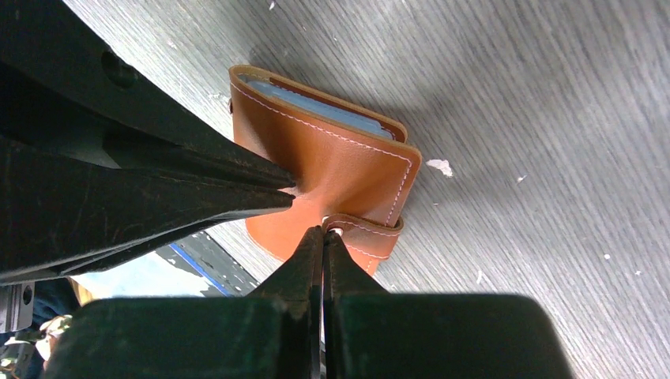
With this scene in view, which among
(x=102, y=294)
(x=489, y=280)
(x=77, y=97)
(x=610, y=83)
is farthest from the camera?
(x=102, y=294)

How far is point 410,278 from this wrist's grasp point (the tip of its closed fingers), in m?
0.064

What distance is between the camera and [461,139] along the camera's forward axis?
0.386ft

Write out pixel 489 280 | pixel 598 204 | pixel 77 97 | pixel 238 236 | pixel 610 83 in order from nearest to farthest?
pixel 77 97 → pixel 610 83 → pixel 598 204 → pixel 489 280 → pixel 238 236

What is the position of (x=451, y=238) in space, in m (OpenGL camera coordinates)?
(0.053, -0.020, -0.151)

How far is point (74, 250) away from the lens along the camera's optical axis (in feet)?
0.205

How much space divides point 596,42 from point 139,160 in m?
0.123

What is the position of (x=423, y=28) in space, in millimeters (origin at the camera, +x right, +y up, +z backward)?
(27, 48, -100)

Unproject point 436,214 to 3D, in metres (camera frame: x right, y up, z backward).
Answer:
(0.045, -0.009, -0.145)

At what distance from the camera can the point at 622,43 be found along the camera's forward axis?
0.083 m

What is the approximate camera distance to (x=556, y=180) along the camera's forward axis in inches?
4.42

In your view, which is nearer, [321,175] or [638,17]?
[638,17]

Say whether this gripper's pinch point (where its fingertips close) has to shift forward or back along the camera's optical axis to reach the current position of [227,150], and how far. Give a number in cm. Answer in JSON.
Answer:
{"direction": "back", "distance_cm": 4.1}

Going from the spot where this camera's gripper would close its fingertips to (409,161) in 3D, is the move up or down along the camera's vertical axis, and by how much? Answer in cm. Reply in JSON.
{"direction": "up", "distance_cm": 2.9}

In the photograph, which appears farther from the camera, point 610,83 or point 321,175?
point 321,175

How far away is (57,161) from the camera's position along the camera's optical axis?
0.061 meters

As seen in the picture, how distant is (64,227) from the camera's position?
6.1 centimetres

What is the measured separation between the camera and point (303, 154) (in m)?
0.131

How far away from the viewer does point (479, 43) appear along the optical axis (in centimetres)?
9.6

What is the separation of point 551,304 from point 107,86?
18.2 cm

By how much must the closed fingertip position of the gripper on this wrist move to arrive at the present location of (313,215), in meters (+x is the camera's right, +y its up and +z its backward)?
(-0.005, 0.008, -0.004)

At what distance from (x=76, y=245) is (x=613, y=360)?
214 mm

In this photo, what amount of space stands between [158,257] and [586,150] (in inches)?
13.59

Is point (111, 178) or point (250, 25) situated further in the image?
point (250, 25)

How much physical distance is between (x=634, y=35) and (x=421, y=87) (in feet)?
0.173

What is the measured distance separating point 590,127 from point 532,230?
0.152 feet

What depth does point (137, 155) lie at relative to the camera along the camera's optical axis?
0.092 m
